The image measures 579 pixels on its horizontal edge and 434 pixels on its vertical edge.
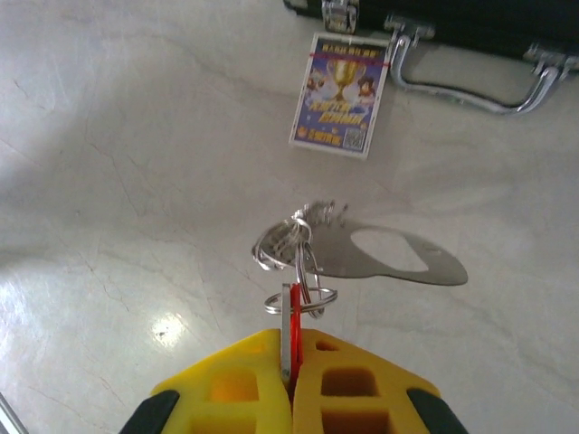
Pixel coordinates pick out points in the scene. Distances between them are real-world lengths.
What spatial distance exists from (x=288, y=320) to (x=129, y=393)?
0.983 ft

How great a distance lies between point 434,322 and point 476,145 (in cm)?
13.5

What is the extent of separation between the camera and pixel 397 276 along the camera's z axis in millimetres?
268

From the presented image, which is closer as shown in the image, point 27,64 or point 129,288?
point 129,288

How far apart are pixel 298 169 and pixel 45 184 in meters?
0.243

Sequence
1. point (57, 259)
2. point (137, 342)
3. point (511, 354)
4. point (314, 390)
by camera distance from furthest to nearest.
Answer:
point (57, 259), point (137, 342), point (511, 354), point (314, 390)

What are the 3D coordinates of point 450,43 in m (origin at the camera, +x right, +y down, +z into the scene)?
(0.117, -0.124, 0.250)

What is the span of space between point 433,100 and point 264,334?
24.6 centimetres

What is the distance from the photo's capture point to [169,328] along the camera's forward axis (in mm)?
303

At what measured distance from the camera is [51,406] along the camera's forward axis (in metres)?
0.322

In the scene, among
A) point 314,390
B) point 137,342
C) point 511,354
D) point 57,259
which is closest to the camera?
point 314,390

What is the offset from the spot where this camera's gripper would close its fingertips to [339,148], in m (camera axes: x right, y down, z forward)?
(0.039, -0.087, 0.171)

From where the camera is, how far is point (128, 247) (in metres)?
0.314

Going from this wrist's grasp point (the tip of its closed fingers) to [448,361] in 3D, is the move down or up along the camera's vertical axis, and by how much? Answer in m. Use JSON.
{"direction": "down", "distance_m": 0.070}

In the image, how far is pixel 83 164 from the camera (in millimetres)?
327

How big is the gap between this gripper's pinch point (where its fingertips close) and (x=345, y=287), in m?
0.189

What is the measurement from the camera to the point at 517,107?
246mm

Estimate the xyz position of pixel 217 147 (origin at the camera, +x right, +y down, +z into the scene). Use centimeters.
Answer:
(-5.7, -6.0, 30.1)

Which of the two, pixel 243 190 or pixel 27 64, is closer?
pixel 243 190

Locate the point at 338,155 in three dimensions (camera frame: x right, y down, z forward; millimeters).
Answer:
(42, -49, 281)

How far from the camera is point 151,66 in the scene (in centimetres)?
31.8

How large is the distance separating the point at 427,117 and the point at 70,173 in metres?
0.317

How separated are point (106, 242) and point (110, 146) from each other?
0.087 metres

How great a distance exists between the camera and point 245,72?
29.9 centimetres

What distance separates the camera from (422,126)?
0.269 metres

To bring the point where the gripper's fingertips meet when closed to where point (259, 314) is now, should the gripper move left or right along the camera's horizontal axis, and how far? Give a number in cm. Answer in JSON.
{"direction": "left", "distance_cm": 2.3}

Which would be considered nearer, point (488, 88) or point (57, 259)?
point (488, 88)
